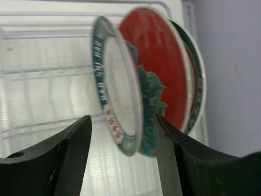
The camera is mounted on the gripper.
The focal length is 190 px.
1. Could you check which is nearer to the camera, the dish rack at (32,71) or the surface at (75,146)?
surface at (75,146)
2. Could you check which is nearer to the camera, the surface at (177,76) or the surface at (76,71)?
surface at (177,76)
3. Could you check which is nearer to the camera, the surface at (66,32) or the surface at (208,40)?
surface at (66,32)
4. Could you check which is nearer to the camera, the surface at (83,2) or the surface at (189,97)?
surface at (189,97)
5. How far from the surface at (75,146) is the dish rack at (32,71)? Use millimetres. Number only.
291
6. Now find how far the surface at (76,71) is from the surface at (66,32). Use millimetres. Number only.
80
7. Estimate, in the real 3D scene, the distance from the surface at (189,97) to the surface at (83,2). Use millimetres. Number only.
312
